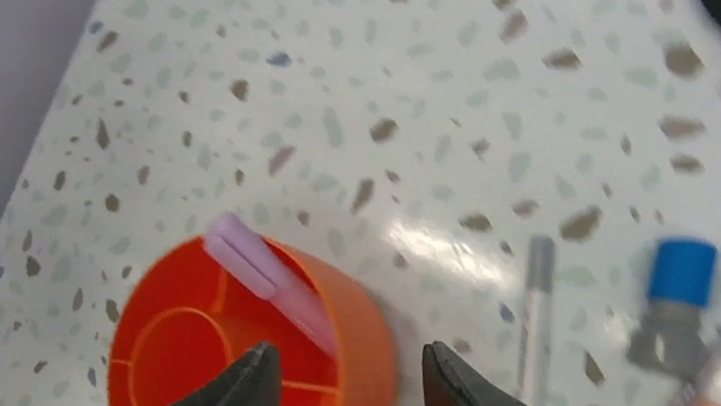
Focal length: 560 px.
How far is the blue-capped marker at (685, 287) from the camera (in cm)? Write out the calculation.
Physical span ≈ 6.6 cm
Edges: (662, 371), (699, 238)
Span in the image = √((699 − 662)² + (371 − 238)²) = 138 px
Depth = focal length × physical span ÷ span in the image = 560 × 6.6 ÷ 138 = 26.8 cm
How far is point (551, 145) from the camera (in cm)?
32.0
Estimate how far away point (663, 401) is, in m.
0.278
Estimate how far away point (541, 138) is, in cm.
32.3
